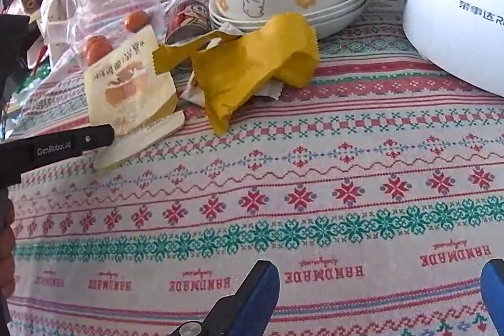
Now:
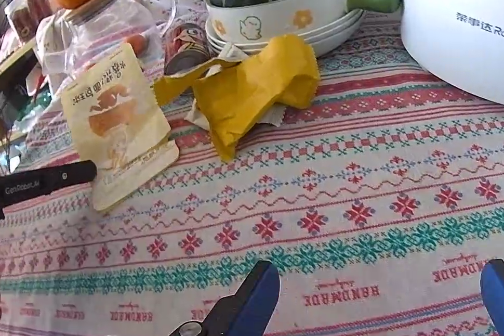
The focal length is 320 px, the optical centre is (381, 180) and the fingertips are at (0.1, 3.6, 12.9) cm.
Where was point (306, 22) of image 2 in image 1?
[309, 3]
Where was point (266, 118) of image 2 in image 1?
[262, 91]
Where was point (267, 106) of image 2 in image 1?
[264, 80]
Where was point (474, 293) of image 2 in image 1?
[462, 280]
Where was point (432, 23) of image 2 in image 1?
[435, 10]
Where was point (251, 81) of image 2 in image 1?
[250, 56]
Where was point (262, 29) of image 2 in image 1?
[264, 7]
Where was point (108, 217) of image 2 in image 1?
[96, 185]
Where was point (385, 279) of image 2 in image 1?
[370, 259]
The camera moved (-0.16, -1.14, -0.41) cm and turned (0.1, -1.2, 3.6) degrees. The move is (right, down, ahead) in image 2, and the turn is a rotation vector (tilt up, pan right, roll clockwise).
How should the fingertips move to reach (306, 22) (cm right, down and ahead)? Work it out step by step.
In image 1: (309, 3)
Lens distortion: too large to triangulate
Estimated depth ≈ 24.2 cm
Right of the camera ≈ -6.3 cm
Down from the camera ≈ -13.3 cm
Offset = (right, down, depth) - fingertips = (-6.3, -13.3, 24.2) - (0.1, 3.6, 12.9) = (-6.4, -16.9, 11.3) cm
Would closing now pinch that exact spot? no
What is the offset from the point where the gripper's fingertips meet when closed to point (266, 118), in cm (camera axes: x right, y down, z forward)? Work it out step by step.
In image 1: (262, 91)
Lens distortion: too large to triangulate
Estimated depth ≈ 22.6 cm
Right of the camera ≈ -8.6 cm
Down from the camera ≈ -4.6 cm
Offset = (right, down, depth) - fingertips = (-8.6, -4.6, 22.6) - (0.1, 3.6, 12.9) = (-8.7, -8.2, 9.7) cm
Would closing now pinch that exact spot? no
